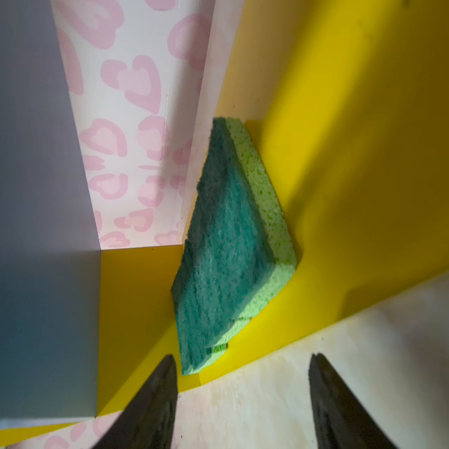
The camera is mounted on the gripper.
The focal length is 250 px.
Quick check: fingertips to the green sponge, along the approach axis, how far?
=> 0.066 m forward.
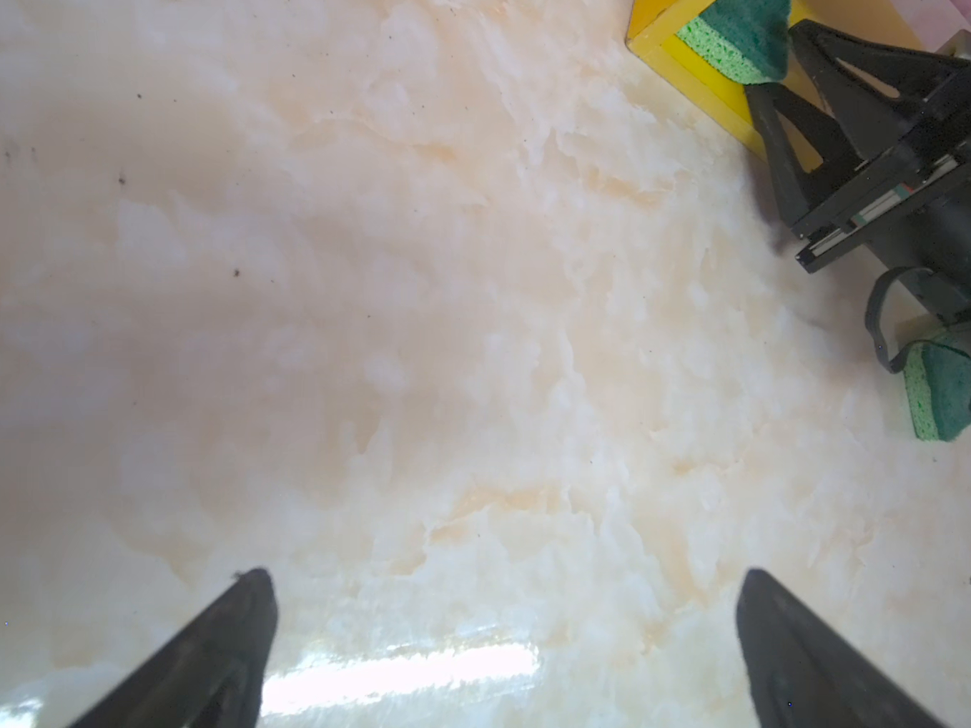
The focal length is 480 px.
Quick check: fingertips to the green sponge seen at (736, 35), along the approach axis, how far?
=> 0.219 m forward.
